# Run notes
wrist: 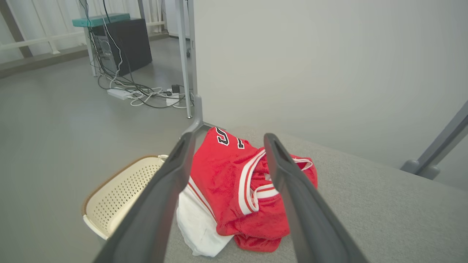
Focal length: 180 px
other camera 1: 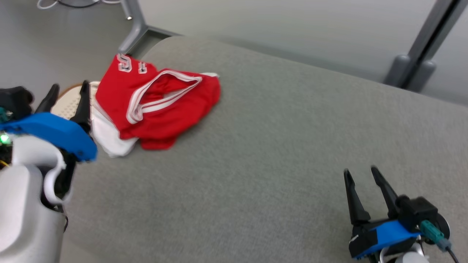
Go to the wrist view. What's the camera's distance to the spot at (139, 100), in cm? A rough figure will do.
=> 124 cm
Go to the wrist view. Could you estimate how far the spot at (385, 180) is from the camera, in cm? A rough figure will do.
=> 37 cm
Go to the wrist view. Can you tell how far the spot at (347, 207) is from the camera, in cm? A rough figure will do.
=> 31 cm
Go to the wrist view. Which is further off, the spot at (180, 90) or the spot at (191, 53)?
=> the spot at (180, 90)
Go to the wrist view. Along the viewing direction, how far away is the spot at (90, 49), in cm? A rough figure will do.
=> 124 cm
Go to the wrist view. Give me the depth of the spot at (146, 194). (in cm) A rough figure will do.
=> 7 cm
